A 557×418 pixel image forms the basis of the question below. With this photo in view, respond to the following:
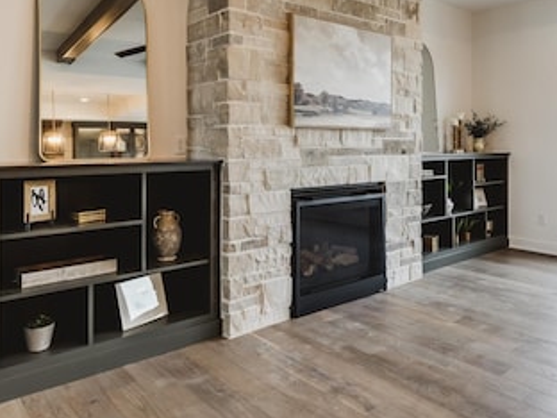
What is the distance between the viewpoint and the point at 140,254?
3.17 metres

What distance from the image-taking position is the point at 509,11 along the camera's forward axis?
5.28 m

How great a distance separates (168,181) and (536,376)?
2.50m

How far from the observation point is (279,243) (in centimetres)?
351

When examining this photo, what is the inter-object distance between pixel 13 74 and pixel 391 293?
10.00ft

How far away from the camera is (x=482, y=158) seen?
5306mm

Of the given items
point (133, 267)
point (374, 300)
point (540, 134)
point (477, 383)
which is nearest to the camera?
point (477, 383)

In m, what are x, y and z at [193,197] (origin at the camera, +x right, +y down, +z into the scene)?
(-0.55, -0.09, 3.42)

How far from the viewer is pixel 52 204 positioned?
9.45 feet

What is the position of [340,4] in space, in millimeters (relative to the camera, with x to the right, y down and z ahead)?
(472, -1553, 3617)

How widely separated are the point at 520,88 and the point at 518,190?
45.4 inches

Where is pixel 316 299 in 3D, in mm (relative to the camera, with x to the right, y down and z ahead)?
(296, 634, 3727)

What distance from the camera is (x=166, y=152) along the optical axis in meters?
3.48

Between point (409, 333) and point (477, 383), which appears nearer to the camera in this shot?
point (477, 383)

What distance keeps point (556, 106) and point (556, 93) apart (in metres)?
0.13

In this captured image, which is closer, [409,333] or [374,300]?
[409,333]

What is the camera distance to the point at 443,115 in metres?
5.41

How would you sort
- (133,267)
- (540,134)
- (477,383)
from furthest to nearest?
(540,134), (133,267), (477,383)

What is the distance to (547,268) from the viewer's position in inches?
184

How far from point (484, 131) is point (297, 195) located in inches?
120

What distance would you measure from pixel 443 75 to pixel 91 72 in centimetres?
383

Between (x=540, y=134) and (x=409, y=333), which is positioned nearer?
(x=409, y=333)

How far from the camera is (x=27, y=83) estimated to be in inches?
116
